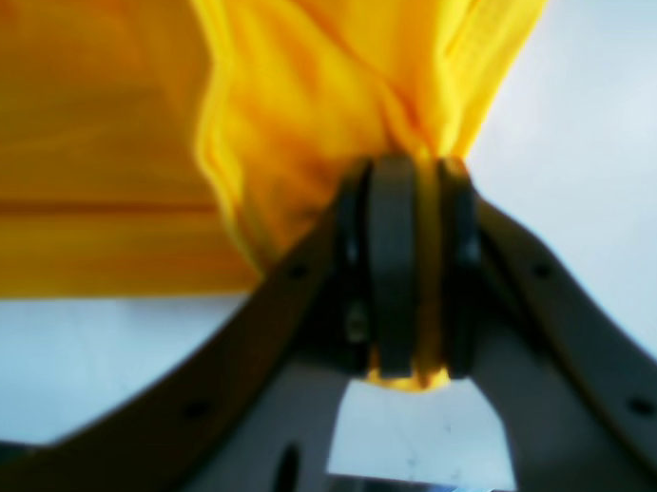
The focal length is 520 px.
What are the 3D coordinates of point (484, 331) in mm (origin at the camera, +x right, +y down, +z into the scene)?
(27, 15, 86)

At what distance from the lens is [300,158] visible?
0.115 m

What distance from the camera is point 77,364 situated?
0.143 metres

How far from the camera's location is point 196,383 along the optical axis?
0.066 m

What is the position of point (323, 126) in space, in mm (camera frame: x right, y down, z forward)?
(-1, -26, 113)

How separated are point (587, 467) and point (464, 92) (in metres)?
0.079

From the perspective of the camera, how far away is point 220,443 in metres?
0.057

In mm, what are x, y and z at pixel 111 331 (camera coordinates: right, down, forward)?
(-50, 20, 136)

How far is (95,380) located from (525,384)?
0.111 m

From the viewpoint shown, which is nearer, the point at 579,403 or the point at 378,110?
the point at 579,403

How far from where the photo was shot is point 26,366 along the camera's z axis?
0.146m

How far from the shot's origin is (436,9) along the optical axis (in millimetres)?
103

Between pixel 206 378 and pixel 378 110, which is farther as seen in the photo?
pixel 378 110

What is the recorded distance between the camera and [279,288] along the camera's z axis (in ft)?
0.274

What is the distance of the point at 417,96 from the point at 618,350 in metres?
0.067

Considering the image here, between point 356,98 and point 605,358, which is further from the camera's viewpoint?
point 356,98

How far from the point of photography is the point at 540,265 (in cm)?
7.8

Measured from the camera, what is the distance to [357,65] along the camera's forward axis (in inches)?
4.32

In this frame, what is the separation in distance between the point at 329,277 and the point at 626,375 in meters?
0.046

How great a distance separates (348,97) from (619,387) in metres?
0.079
